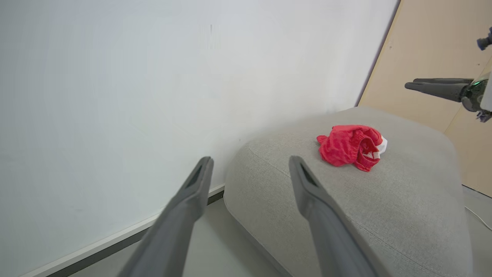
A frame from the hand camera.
Question: What gripper opening do I need for the garment?
Answer: 9.4 centimeters

Question: Which one is closer to the lens, the beige panel or the garment, in this image?
Answer: the garment

Question: Tell me the distance between the garment and the beige panel.
Answer: 103.9 centimeters

